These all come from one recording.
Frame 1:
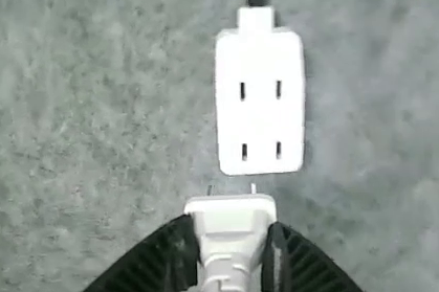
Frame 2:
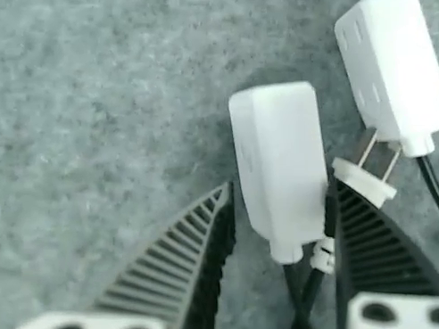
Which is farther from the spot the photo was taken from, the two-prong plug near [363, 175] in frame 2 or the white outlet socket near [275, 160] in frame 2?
the two-prong plug
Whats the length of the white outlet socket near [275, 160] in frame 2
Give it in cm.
5.6 cm
